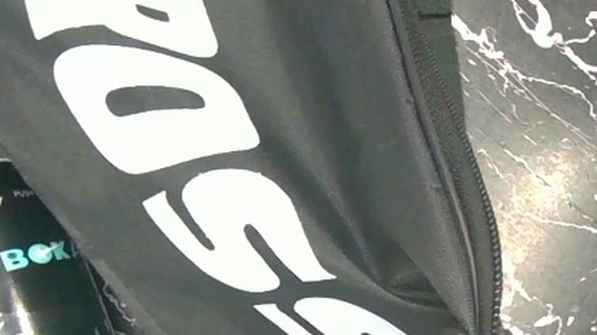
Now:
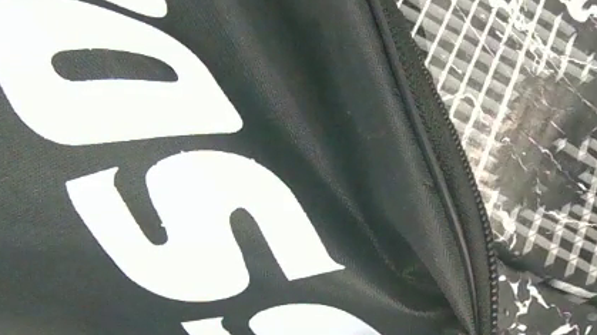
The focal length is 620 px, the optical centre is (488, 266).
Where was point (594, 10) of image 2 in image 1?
[558, 37]
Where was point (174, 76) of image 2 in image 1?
[201, 103]
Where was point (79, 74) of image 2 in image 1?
[123, 110]
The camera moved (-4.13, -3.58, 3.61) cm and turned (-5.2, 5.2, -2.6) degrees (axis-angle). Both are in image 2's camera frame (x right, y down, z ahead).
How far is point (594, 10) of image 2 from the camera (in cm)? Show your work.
Same point in image 1: (558, 37)
Lens distortion: small
Corrected for the turn = (558, 37) rotated by (5.2, -5.2, 2.6) degrees = (515, -25)
Shift in x = 515 − 594 = -79 px
Pixels from centre = 515 − 488 = 27 px
Depth = (focal length × move right − pixels from centre × move ahead) / shift = (620 × (-4.13) − 27 × 3.61) / (-79) = (-2560.6 − 97.47) / (-79) = -2658.07 / (-79) = 33.6 cm
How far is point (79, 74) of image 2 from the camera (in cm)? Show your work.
Same point in image 1: (123, 110)
Lens distortion: too large to triangulate
Depth ≈ 22.8 cm
